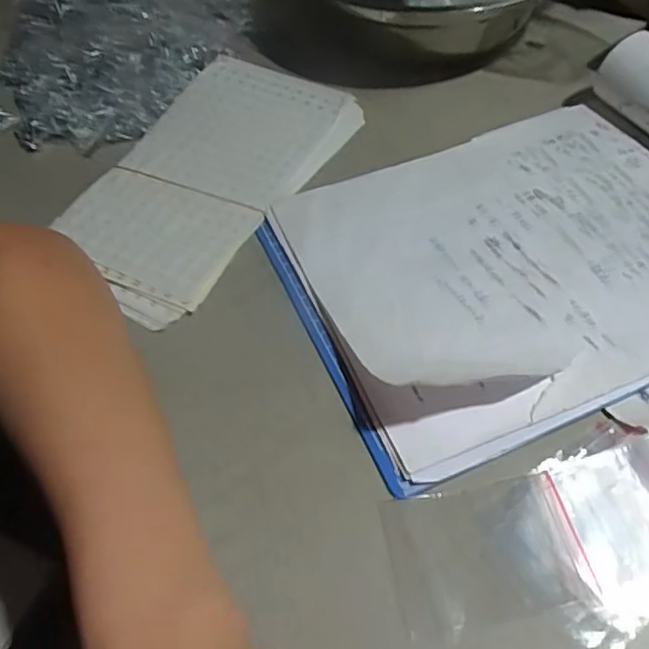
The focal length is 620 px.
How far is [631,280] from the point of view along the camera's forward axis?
1.219 feet

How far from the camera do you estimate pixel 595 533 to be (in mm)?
286

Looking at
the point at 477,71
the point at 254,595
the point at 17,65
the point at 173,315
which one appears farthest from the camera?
the point at 17,65

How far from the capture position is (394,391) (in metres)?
0.331

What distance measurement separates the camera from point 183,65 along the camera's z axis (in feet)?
1.834

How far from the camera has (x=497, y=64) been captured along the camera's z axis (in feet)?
1.767

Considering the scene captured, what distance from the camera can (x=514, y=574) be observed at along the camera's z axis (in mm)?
283

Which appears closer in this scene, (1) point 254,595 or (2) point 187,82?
(1) point 254,595

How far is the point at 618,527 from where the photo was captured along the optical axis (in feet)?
0.942

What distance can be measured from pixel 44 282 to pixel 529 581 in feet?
0.906

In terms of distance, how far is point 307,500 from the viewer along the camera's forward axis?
312mm

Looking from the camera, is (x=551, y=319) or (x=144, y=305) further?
(x=144, y=305)

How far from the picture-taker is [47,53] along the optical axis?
23.06 inches

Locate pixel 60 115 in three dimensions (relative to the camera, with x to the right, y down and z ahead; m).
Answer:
(-0.223, -0.177, 0.527)

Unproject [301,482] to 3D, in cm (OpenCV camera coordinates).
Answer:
(-1.2, 8.1, 31.7)

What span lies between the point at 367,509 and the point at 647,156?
0.316 metres

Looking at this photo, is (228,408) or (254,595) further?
(228,408)

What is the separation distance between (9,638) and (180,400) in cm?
37.7

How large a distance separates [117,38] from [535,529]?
524 millimetres

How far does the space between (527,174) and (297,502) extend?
279mm

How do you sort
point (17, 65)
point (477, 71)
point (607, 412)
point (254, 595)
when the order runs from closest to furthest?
1. point (254, 595)
2. point (607, 412)
3. point (477, 71)
4. point (17, 65)

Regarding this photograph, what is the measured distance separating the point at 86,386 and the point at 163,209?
18.8 cm

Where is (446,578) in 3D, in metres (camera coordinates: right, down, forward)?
(0.056, 0.117, 0.287)
